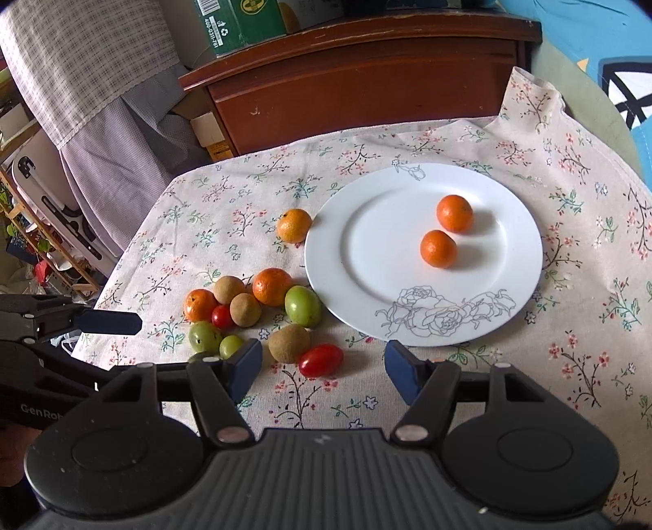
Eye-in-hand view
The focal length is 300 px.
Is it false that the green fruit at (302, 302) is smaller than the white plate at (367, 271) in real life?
no
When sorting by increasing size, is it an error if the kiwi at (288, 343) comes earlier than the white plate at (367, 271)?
no
